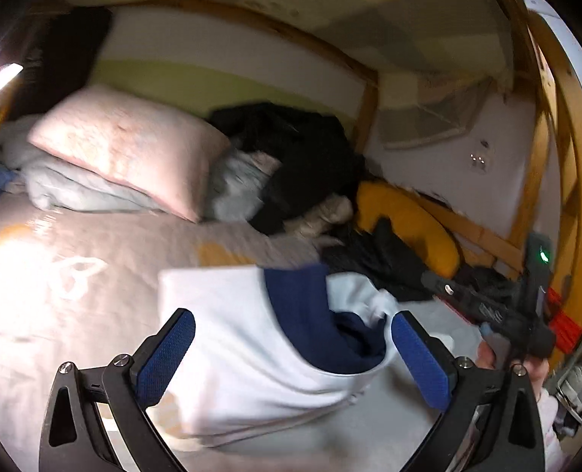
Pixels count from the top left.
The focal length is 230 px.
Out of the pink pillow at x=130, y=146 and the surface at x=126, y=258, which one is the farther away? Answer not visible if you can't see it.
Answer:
the pink pillow at x=130, y=146
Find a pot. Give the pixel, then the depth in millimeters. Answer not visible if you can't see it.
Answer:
not visible
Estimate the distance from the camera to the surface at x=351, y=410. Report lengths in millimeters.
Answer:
~217mm
